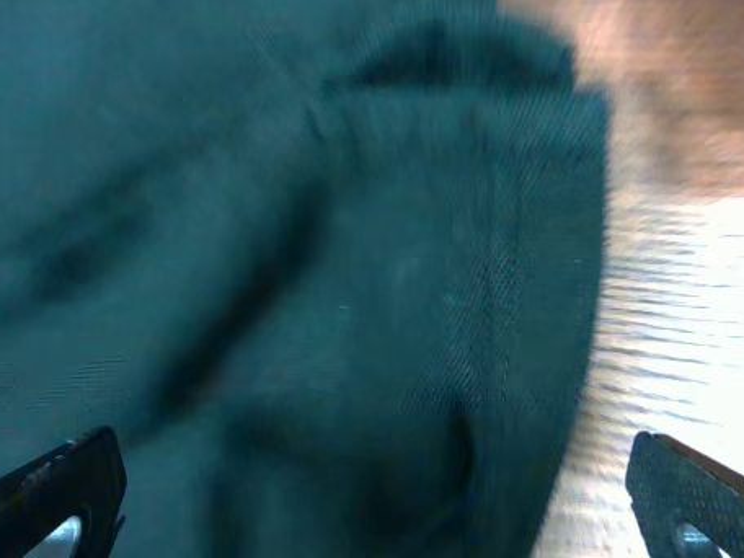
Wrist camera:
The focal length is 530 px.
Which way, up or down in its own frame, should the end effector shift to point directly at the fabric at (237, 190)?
up

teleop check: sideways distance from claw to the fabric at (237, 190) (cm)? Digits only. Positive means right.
-3.7

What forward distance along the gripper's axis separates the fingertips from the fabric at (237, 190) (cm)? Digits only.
5.5

